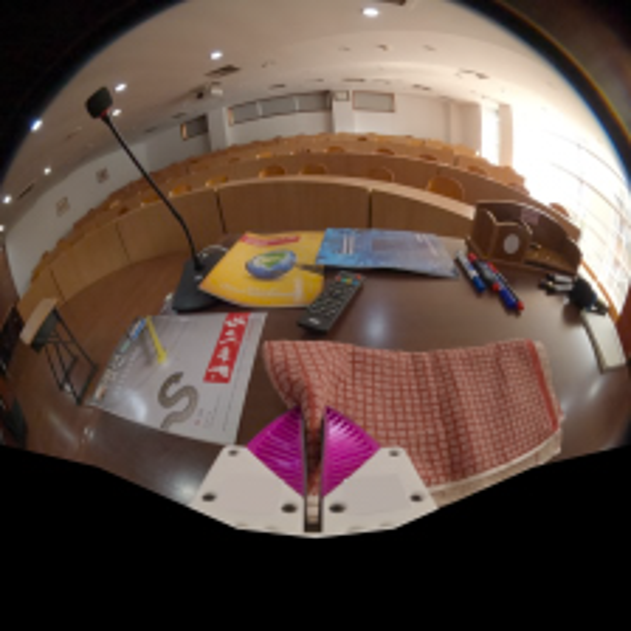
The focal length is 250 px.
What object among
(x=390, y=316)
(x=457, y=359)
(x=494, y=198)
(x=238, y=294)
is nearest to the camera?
(x=457, y=359)

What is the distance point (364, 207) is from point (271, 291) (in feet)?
4.97

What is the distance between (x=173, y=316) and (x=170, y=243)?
2.98 m

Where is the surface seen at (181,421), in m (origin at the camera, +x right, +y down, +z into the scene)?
(-0.158, 0.125, 0.238)

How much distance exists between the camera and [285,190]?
197.9cm

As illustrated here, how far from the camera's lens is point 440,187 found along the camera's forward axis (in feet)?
6.52

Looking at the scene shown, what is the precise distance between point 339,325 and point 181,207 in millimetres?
2889

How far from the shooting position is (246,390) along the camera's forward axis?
27.4 centimetres

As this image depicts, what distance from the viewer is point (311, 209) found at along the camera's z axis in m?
1.96

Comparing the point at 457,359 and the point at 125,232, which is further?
the point at 125,232

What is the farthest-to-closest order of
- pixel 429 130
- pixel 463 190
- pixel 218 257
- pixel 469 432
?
pixel 429 130 > pixel 463 190 > pixel 218 257 > pixel 469 432

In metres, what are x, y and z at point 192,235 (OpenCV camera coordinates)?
(-1.485, -0.959, 2.609)

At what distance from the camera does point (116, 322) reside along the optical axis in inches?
69.41

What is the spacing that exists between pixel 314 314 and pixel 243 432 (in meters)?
0.18

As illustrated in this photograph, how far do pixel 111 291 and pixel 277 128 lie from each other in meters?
5.92

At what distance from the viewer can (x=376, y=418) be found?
0.22 metres

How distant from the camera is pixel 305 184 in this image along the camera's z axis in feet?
6.07

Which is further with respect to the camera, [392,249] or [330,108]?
[330,108]

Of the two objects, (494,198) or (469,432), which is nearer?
(469,432)

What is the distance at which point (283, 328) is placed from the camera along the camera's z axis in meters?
0.35

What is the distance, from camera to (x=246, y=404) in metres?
0.26

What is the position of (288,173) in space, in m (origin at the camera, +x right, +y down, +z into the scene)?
(-0.367, -1.916, 2.941)

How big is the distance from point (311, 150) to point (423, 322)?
4.01 meters
